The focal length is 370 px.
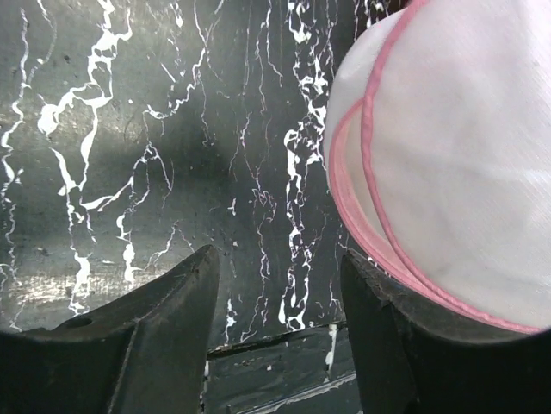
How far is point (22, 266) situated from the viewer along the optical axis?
250 mm

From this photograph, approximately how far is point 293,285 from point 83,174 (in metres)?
0.231

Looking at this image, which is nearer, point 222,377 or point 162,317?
point 162,317

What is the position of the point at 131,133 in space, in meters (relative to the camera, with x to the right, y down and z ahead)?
(-0.111, -0.057, 0.290)

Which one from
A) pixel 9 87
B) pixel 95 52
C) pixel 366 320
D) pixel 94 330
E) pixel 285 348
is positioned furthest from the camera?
pixel 285 348

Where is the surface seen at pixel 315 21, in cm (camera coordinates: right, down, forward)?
(4.4, -20.1, 40.3)

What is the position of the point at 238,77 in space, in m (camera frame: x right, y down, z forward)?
(-0.034, -0.120, 0.346)

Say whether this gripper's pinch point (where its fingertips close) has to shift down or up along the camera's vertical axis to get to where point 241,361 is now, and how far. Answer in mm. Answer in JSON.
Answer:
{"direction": "down", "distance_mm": 134}

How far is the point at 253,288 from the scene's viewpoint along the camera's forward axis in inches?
14.50

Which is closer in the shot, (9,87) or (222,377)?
(9,87)

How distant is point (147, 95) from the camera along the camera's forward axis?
296 millimetres

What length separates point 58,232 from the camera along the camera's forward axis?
0.262 meters

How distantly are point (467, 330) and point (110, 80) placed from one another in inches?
11.34

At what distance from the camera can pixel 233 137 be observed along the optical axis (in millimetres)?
347

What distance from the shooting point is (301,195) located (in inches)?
15.80

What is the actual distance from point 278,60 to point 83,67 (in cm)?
18.2

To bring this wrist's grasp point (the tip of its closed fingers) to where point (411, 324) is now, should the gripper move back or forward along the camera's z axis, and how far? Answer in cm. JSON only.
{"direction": "back", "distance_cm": 7.7}

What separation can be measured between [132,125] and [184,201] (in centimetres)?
7.3

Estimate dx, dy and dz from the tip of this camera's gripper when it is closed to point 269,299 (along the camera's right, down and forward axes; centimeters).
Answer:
(-0.8, 7.5, 23.1)

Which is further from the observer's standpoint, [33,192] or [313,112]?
[313,112]

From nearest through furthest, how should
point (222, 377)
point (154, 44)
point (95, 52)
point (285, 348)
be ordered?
point (95, 52), point (154, 44), point (222, 377), point (285, 348)

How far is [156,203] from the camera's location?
30.4cm

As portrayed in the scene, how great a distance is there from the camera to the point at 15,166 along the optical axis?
24.5 centimetres

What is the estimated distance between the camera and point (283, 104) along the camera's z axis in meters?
0.381

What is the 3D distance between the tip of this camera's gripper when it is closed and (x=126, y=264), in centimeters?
18.6

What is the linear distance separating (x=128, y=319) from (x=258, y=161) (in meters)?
0.296

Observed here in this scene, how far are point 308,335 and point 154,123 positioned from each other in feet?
0.919
